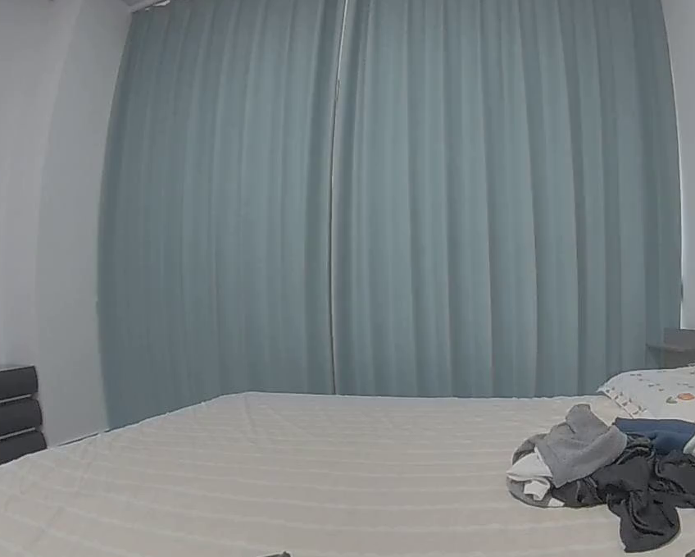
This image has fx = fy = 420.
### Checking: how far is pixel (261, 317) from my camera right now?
2.29 metres

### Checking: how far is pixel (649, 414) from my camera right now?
0.91 metres

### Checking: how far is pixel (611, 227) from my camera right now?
1.72 metres

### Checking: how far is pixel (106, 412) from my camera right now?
2.67 metres

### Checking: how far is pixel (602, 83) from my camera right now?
1.78 metres

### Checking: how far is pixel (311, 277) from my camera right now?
2.20 metres

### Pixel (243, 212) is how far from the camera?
2.37 metres

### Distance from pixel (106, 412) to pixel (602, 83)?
3.45 metres

